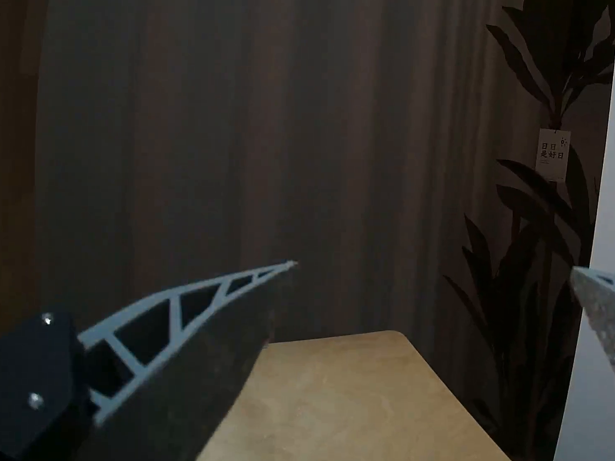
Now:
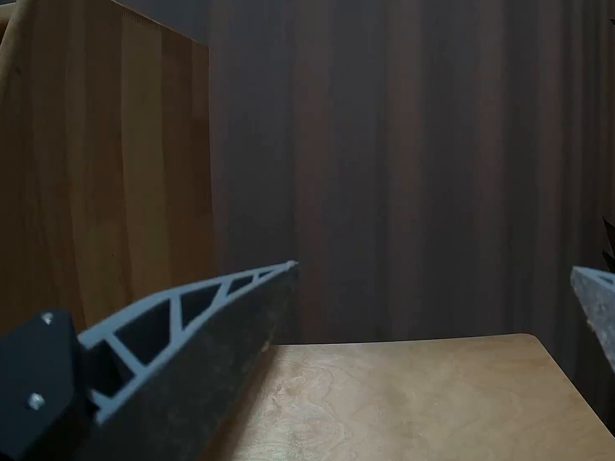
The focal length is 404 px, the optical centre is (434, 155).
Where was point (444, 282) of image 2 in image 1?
[302, 279]
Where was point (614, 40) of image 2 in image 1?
[486, 45]
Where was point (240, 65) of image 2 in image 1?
[82, 21]
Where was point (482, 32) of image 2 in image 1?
[360, 18]
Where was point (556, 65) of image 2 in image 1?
[431, 62]
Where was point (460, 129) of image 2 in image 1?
[329, 117]
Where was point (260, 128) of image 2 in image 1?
[98, 97]
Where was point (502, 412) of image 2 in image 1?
[371, 416]
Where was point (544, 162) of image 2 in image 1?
[411, 157]
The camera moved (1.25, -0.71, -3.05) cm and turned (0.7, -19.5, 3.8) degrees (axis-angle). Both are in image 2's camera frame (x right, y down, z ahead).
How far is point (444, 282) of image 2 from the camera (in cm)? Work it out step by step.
Same point in image 1: (302, 279)
Lens distortion: small
Without the rotation = (302, 279) rotated by (-0.7, 19.5, -3.8) degrees = (452, 282)
Shift in x = 452 - 444 = 8 px, too small to triangulate
Depth by eye ≈ 106.3 cm
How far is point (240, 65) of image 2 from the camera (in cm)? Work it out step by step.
Same point in image 1: (82, 21)
Lens distortion: too large to triangulate
Depth by eye ≈ 99.4 cm
